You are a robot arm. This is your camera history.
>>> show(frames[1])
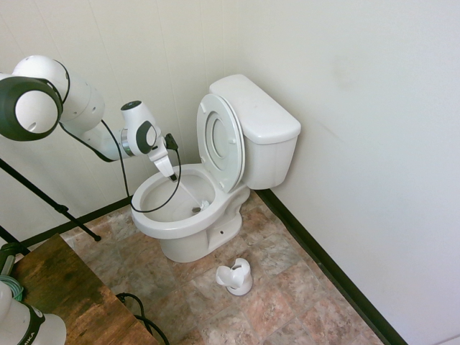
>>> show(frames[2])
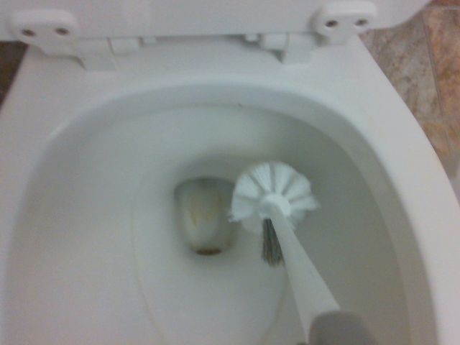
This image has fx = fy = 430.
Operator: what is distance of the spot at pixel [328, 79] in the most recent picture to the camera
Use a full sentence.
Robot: The distance from the camera to the spot at pixel [328, 79] in the most recent picture is 32.2 cm.
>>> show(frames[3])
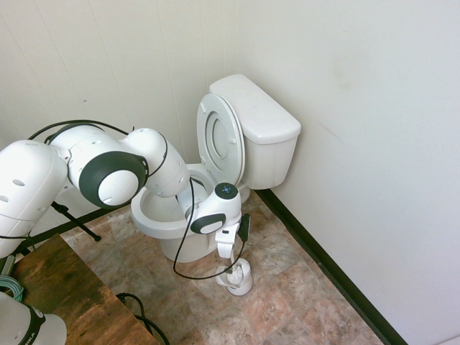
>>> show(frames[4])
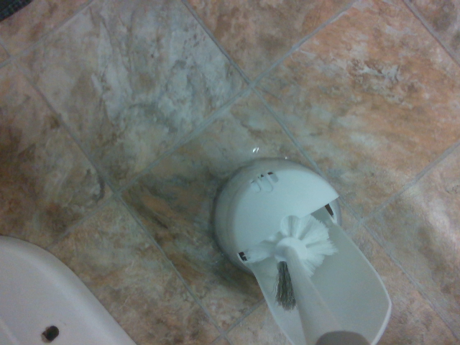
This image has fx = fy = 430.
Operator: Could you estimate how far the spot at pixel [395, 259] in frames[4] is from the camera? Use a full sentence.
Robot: The estimated depth of the spot at pixel [395, 259] in frames[4] from the camera is 39.7 cm.
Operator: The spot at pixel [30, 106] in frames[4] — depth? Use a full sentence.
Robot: The spot at pixel [30, 106] in frames[4] lies at roughly 40.1 cm from the camera.
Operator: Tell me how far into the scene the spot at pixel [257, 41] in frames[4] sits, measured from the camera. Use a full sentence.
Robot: Relative to the camera, the spot at pixel [257, 41] in frames[4] sits at a depth of 40.5 cm.
